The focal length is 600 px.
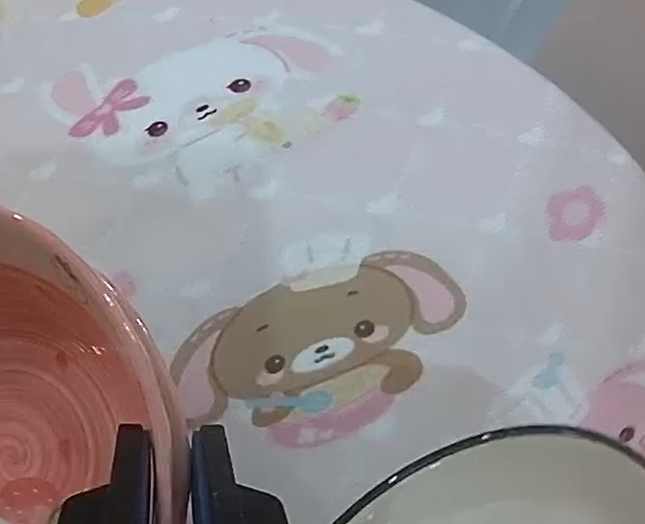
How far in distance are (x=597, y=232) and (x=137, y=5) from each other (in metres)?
0.194

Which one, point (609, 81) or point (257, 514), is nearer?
point (257, 514)

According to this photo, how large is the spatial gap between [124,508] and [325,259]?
11.7 cm

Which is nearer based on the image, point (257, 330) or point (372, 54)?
point (257, 330)

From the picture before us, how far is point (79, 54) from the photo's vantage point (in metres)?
0.205

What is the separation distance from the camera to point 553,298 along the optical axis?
19.4cm

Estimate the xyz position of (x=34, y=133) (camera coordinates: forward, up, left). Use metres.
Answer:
(0.195, 0.049, 0.103)

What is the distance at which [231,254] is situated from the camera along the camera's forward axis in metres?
0.188

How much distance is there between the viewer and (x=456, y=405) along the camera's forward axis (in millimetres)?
182

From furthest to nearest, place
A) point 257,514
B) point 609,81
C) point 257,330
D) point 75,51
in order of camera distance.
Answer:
1. point 609,81
2. point 75,51
3. point 257,330
4. point 257,514

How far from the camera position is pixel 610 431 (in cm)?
18.3

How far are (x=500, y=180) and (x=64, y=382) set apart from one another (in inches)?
6.15

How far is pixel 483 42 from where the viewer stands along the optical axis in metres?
0.219

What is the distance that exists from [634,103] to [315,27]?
254mm

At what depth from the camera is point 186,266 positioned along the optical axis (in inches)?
7.34

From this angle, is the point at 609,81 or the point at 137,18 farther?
the point at 609,81

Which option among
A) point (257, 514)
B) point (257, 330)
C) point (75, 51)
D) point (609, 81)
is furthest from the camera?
point (609, 81)

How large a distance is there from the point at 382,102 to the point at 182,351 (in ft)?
0.362

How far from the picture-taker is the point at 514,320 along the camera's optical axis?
190 mm

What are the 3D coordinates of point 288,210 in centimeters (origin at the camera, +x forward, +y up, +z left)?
(19.4, 1.7, 1.1)

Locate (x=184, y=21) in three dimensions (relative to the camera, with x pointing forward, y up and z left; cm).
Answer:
(21.2, 9.3, 4.9)

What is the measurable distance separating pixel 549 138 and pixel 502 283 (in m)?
0.061

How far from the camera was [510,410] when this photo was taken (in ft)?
0.598
